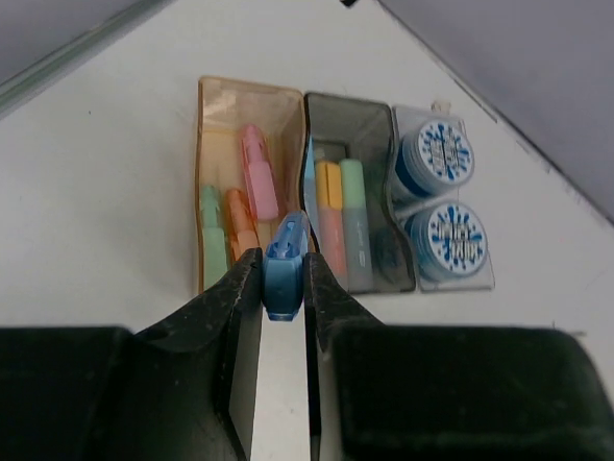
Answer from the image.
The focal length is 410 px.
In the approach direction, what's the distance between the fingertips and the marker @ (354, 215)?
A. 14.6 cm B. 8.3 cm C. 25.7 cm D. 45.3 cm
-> A
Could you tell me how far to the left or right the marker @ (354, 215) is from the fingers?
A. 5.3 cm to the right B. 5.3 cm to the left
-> A
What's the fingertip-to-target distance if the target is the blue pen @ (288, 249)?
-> 1.2 cm
